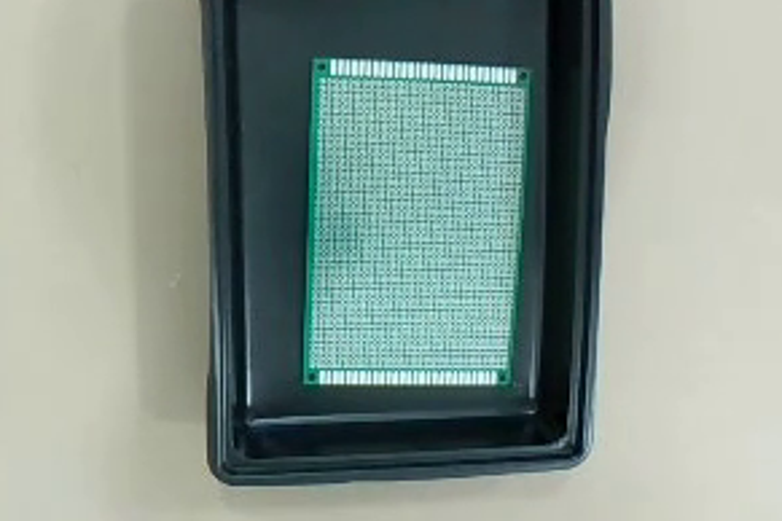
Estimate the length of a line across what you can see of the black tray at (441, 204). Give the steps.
Real span ≈ 13.3 cm
Edge pixels: (210, 204), (600, 204)
Span in the image = 600 - 210 = 390 px
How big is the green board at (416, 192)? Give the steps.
Real span ≈ 11.9 cm
Edge pixels: (411, 385), (421, 63)
Span in the image = √((421 - 411)² + (385 - 63)²) = 322 px
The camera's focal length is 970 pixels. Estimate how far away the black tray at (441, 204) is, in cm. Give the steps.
Distance = focal length × real span / span in the image = 970 × 13.3 / 390 = 33.1 cm
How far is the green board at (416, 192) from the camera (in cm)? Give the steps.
Distance = focal length × real span / span in the image = 970 × 11.9 / 322 = 35.8 cm
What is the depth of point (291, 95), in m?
0.34
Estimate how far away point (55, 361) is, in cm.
35.6
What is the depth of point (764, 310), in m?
0.36
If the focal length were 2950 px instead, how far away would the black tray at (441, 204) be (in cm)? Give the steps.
Distance = focal length × real span / span in the image = 2950 × 13.3 / 390 = 100.6 cm
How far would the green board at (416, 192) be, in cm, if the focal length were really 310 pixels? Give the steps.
Distance = focal length × real span / span in the image = 310 × 11.9 / 322 = 11.5 cm
